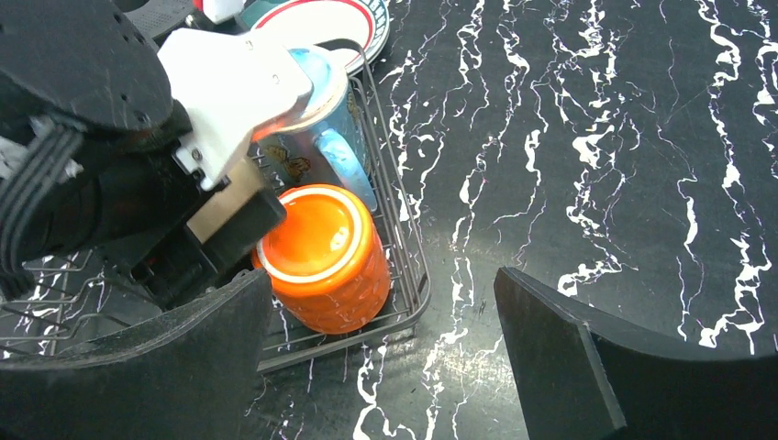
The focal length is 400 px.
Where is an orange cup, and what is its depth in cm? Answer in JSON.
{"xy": [319, 254], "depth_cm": 24.9}
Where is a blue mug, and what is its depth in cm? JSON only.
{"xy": [315, 151], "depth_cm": 28.7}
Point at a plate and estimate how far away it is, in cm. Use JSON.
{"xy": [306, 22], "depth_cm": 51.3}
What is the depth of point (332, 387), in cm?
31.7
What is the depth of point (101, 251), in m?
0.223
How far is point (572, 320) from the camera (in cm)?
9.0
